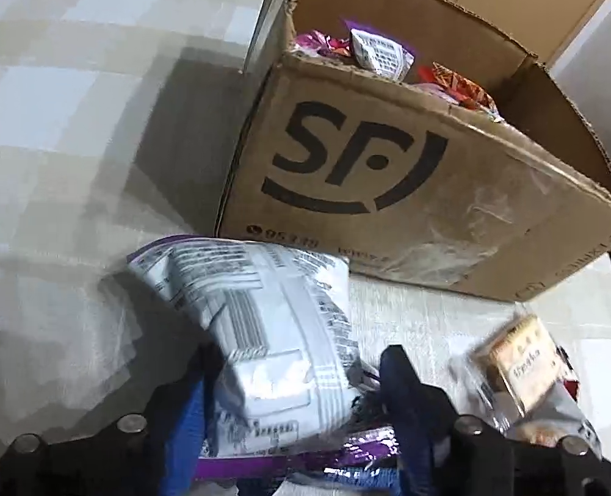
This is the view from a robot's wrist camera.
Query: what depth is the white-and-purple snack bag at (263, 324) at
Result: about 4.2 inches
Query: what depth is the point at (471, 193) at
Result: about 5.4 inches
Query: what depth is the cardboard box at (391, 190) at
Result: about 5.5 inches
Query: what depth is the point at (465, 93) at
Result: about 9.2 inches
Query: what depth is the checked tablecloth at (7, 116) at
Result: about 7.3 inches
